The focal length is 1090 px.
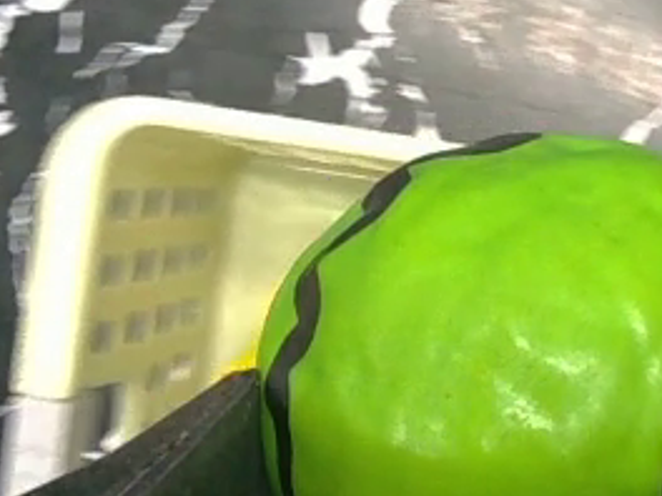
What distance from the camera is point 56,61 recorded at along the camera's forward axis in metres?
0.327

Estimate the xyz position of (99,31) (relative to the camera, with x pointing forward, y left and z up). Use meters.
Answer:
(0.323, 0.063, 0.061)

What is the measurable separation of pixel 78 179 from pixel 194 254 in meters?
0.061

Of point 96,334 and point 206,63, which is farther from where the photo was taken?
point 206,63

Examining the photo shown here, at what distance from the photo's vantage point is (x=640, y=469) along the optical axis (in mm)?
116

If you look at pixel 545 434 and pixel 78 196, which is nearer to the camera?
pixel 545 434

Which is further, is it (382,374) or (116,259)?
(116,259)

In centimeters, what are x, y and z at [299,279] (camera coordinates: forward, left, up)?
(14.3, 0.3, -0.4)

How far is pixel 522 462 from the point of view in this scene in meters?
0.117

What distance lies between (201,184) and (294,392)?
0.527 feet

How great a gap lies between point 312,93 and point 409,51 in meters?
0.030

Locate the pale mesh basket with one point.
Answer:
(139,216)

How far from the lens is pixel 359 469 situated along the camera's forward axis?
126mm

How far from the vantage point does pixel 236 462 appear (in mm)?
131

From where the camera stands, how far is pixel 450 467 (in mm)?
120

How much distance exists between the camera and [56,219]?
0.783 ft

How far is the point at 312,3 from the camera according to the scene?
0.310 m
